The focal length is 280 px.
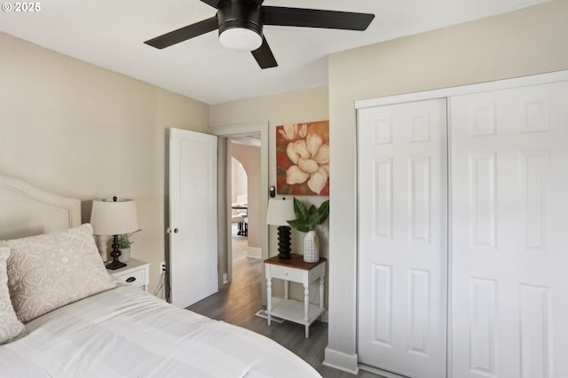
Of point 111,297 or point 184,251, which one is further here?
point 184,251

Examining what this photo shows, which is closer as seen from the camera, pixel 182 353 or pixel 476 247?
pixel 182 353

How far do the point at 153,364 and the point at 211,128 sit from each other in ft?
10.1

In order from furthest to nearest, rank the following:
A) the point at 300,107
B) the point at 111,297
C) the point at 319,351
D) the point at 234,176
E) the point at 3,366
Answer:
the point at 234,176 → the point at 300,107 → the point at 319,351 → the point at 111,297 → the point at 3,366

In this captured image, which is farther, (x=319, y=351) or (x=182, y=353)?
(x=319, y=351)

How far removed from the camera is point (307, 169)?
3010 millimetres

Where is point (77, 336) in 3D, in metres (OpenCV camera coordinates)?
(-0.91, 0.65, 1.22)

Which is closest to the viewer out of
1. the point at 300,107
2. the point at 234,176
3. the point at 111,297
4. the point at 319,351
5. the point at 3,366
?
the point at 3,366

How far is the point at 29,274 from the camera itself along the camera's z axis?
145cm

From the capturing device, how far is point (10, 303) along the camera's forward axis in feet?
4.25

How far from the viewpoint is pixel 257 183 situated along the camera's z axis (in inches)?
214

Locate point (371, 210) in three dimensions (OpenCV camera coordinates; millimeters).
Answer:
(667, 166, 2107)

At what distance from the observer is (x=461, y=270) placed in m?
1.83

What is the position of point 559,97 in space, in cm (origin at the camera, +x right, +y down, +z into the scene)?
(158, -53, 159)

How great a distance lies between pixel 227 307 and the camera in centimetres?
325

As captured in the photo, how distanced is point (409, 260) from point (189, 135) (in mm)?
2633

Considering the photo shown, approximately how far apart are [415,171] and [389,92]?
0.61m

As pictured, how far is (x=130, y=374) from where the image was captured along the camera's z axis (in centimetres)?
99

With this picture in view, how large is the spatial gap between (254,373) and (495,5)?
230 centimetres

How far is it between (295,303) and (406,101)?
2264 mm

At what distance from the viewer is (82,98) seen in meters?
2.39

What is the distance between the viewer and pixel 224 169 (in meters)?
3.91

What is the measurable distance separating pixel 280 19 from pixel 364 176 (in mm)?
1255
